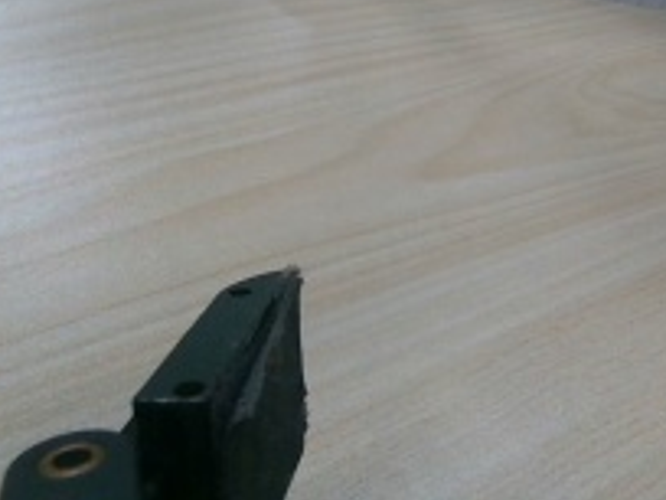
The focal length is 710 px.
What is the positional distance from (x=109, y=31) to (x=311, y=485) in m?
0.157

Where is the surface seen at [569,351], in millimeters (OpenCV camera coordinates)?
(52, 22, 149)

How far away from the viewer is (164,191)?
174 millimetres

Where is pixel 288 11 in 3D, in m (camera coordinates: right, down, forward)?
(-0.014, -0.079, 0.243)

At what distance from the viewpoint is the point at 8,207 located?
0.542ft

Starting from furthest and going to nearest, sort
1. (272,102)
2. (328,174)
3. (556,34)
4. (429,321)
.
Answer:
1. (556,34)
2. (272,102)
3. (328,174)
4. (429,321)

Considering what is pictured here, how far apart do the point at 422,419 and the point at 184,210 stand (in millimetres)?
74

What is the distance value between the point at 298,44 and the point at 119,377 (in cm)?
13.1

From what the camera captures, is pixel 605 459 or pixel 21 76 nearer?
pixel 605 459

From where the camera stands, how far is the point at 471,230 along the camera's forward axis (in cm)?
17.4

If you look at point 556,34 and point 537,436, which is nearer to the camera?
point 537,436

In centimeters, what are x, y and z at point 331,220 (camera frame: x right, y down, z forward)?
(0.0, -0.7, 17.2)

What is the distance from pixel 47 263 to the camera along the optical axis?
6.10 inches

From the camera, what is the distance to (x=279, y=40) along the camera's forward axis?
22.8 cm

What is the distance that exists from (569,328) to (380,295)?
0.142ft

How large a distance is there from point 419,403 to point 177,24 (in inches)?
5.89

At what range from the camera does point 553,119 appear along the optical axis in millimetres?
214

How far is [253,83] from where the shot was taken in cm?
21.0

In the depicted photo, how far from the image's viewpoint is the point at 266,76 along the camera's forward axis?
0.213m

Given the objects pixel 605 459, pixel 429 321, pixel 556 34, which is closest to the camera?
pixel 605 459

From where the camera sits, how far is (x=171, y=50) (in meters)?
0.217

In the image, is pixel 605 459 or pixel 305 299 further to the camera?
pixel 305 299

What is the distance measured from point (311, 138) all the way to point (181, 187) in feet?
0.127
